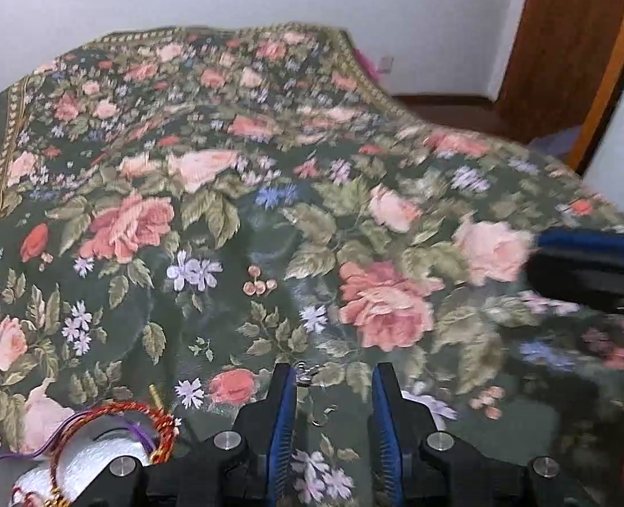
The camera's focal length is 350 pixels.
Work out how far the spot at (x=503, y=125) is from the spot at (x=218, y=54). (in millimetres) approximately 1910 mm
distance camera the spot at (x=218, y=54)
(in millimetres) approximately 575 mm
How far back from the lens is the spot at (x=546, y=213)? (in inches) approximately 7.3 in
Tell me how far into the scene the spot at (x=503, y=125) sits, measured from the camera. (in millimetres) approximately 1855 mm
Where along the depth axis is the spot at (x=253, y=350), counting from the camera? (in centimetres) approximately 16.6 cm
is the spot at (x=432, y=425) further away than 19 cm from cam nope
